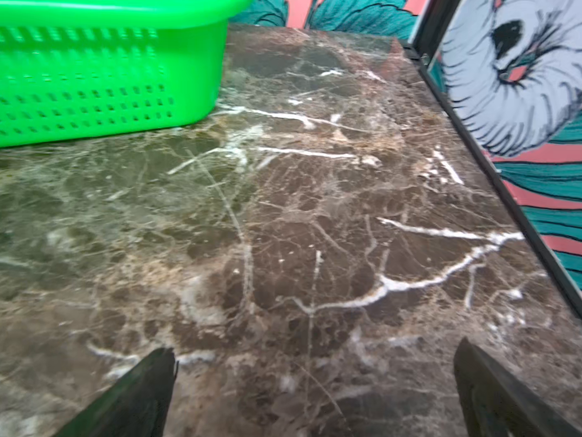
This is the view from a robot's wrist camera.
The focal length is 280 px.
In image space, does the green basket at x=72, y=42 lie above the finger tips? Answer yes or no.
Yes.
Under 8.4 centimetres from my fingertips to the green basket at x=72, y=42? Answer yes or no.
No.
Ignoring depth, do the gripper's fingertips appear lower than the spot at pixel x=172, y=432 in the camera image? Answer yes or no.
No.
